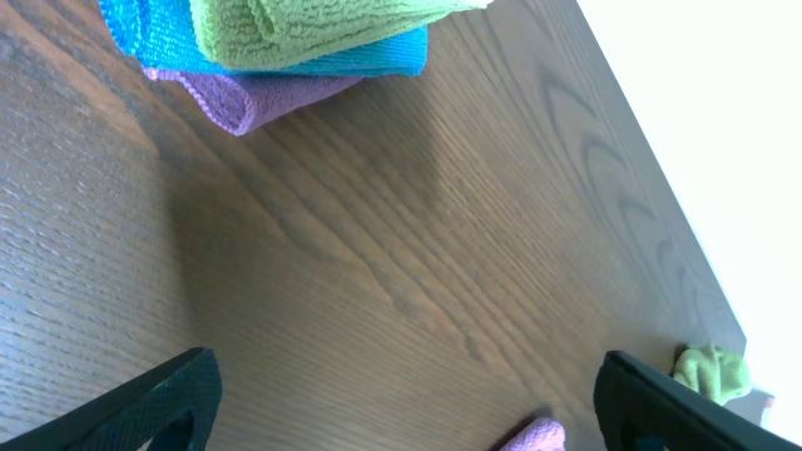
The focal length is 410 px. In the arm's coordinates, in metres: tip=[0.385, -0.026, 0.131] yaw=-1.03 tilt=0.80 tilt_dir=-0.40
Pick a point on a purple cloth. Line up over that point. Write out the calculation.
Purple cloth: pixel (243, 100)
Where the gripper would land: (220, 287)
Gap right in the image ≈ 0.002 m
Gap up in the image ≈ 0.089 m
Image right, in the arm's axes = (cos(yaw), sin(yaw)) = (cos(-1.03), sin(-1.03)) = (0.515, -0.857)
Image up, in the arm's axes = (-sin(yaw), cos(yaw)) = (0.857, 0.515)
Move = gap right × image right + gap up × image up = 0.002 × (0.515, -0.857) + 0.089 × (0.857, 0.515) = (0.077, 0.044) m
New position = tip + move = (0.385, -0.026) + (0.077, 0.044) = (0.462, 0.018) m
Distance to move = √(0.077² + 0.044²) = 0.089 m
Lined up to begin with (within 0.02 m)? 0.089 ≥ 0.02, so no
